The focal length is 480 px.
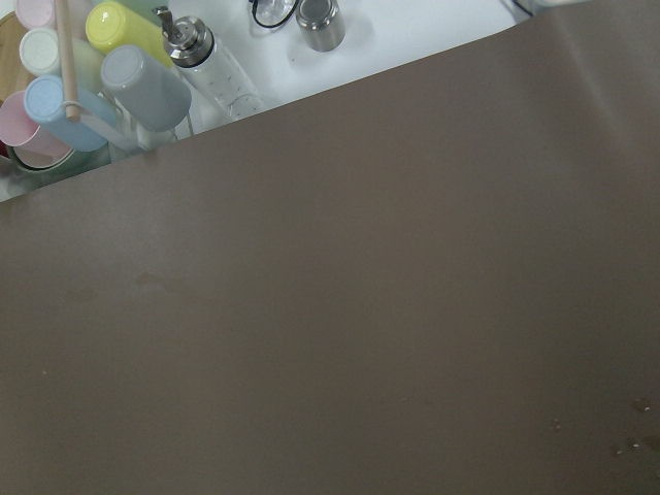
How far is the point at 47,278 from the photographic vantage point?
0.550m

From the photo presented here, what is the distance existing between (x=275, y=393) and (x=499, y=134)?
333 mm

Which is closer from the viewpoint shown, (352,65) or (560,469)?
(560,469)

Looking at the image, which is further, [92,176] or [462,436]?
[92,176]

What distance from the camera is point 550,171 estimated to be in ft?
1.475

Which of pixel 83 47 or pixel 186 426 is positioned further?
pixel 83 47

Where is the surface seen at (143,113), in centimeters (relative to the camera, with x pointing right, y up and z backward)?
(-21.1, 15.4, -54.2)

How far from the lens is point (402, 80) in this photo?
1.638ft

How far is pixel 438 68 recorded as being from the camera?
0.493m

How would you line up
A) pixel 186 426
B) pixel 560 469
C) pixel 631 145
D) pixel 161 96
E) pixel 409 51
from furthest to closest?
pixel 409 51, pixel 161 96, pixel 186 426, pixel 631 145, pixel 560 469

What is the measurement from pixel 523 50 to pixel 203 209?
36.7 cm

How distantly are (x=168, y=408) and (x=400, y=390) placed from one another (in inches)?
9.33

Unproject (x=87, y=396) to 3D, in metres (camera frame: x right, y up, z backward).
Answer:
(-0.261, -0.157, -0.512)

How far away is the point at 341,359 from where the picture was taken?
0.460 metres

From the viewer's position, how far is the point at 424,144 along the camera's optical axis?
48.1 cm

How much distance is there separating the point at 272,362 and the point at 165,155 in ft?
0.866

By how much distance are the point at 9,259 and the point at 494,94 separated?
1.887 ft

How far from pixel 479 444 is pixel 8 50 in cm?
72.8

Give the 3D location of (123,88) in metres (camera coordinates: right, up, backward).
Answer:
(-0.219, 0.171, -0.506)

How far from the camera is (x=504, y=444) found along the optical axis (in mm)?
416

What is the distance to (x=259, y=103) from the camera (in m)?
0.618

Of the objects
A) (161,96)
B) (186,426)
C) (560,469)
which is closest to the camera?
(560,469)

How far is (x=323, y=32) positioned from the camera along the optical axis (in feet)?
1.995
